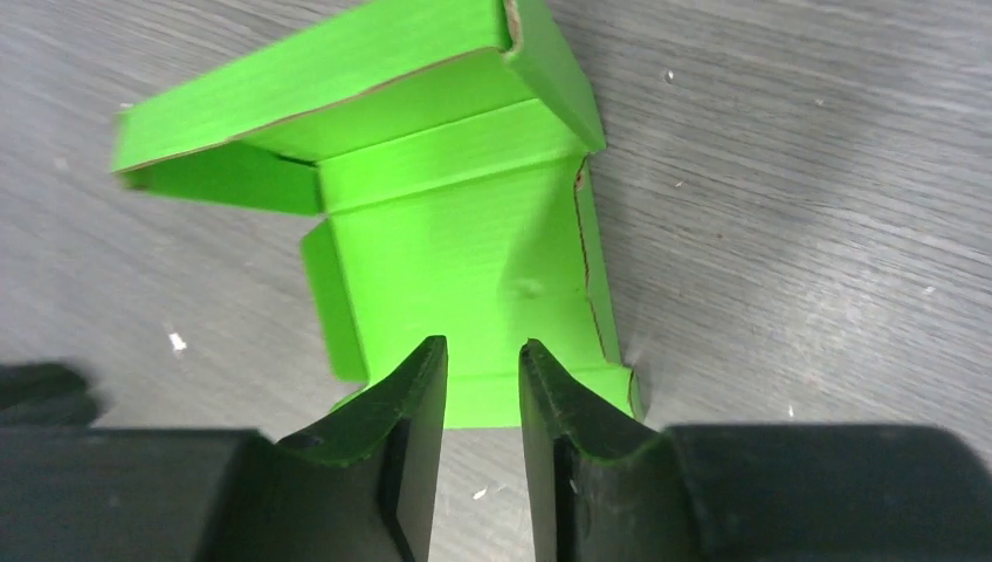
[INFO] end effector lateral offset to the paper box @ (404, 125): 28 millimeters to the left.
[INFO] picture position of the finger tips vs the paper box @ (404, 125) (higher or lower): Lower.
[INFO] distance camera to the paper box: 187 millimeters.
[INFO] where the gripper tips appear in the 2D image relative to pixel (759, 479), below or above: Above.
